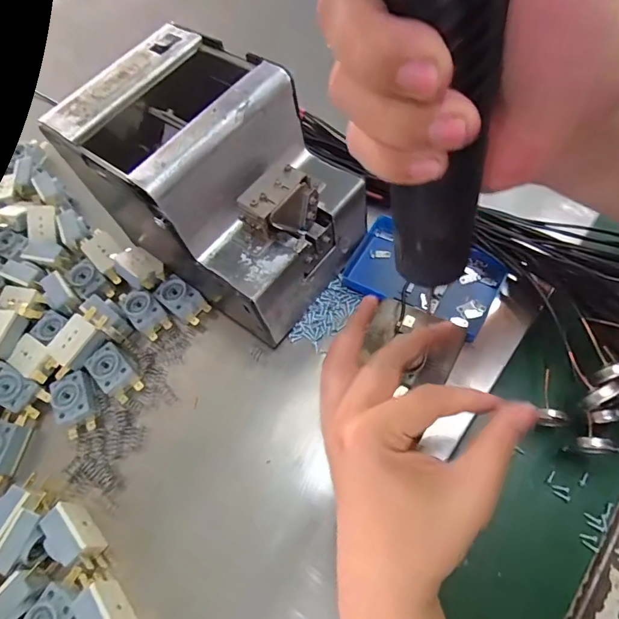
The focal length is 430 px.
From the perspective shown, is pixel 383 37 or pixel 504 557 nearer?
pixel 383 37

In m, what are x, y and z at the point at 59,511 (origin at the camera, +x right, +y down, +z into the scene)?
(-0.164, 0.133, 0.284)

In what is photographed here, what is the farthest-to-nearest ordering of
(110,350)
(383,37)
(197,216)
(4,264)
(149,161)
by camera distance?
(4,264)
(110,350)
(197,216)
(149,161)
(383,37)

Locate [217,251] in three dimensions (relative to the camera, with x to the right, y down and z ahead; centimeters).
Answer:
(-6.3, -4.0, 29.6)

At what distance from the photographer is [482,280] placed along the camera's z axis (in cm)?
34.2

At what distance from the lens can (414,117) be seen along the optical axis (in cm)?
13.0

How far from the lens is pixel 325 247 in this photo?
0.31m

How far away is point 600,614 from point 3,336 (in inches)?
18.23

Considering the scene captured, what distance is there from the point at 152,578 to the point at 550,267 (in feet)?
1.15

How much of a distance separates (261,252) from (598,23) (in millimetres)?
209

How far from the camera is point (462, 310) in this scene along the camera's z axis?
332 mm

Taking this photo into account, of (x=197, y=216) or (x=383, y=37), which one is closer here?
(x=383, y=37)

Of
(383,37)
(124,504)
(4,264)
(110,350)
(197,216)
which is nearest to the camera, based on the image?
(383,37)

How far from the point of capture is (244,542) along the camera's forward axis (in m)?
0.28

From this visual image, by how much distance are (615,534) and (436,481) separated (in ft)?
0.52

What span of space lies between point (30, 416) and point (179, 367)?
0.12m

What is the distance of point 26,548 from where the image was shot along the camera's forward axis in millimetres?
283

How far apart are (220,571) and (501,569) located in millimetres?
181

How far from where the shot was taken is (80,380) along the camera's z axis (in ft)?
1.11

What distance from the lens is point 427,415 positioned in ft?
0.73

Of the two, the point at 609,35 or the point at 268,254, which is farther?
the point at 268,254

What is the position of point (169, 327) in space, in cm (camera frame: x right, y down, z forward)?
(-11.7, 1.5, 36.1)

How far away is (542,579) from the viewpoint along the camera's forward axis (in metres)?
0.27
